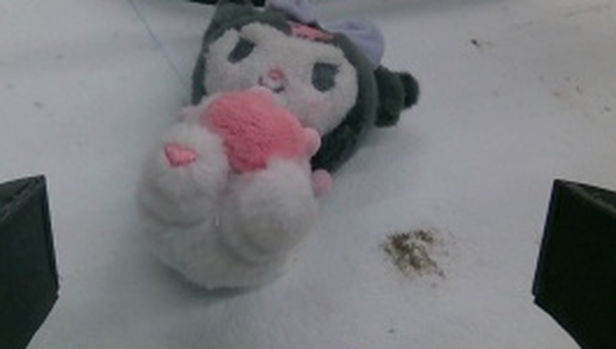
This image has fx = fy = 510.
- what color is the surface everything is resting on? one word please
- white
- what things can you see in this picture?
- there's a plush toy and some brownish crumbs on a white surface, with two dark gripper jaws at the sides.
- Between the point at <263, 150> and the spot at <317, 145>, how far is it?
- 2.6 centimetres.
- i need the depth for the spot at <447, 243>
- 19.8 centimetres.
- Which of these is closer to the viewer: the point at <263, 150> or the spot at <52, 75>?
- The point at <263, 150>.
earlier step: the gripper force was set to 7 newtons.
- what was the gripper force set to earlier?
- it was set to 7 newtons.
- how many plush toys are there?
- just one
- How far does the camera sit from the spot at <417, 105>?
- 24.8 centimetres.
